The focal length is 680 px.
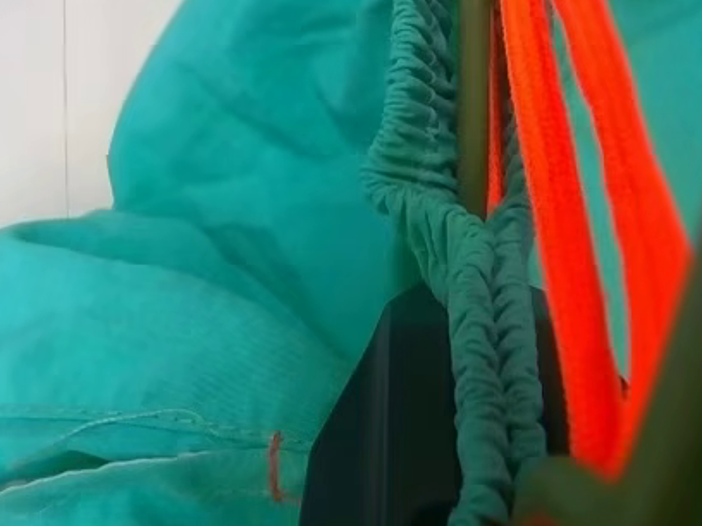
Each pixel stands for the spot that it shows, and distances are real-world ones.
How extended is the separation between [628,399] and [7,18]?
0.28 meters

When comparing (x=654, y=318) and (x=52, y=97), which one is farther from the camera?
(x=52, y=97)

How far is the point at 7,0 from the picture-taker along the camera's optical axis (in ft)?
0.90

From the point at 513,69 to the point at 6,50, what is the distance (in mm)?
250

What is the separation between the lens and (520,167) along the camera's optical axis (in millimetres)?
79

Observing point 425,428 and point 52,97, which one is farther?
point 52,97

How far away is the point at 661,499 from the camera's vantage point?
0.168 ft

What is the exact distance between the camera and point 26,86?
10.13 inches

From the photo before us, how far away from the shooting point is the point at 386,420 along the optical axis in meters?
0.06

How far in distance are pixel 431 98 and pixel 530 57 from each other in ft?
0.06

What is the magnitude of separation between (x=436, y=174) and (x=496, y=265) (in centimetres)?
1.9

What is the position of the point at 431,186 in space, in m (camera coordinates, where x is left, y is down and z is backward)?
(-0.010, -0.010, -0.085)

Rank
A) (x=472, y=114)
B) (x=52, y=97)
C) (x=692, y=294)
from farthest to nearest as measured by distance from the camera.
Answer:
(x=52, y=97) > (x=472, y=114) > (x=692, y=294)

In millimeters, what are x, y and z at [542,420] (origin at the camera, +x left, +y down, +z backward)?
(-18, 15, -61)

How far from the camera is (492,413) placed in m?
0.06

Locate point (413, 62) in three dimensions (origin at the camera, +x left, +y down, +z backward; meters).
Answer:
(-0.009, -0.027, -0.090)

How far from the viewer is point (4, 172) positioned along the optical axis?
253 millimetres

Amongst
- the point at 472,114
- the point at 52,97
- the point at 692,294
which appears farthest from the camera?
the point at 52,97

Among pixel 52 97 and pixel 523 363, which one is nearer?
pixel 523 363

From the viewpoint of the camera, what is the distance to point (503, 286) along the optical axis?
69mm

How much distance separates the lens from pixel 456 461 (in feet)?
0.20

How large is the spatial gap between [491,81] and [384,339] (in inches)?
1.51
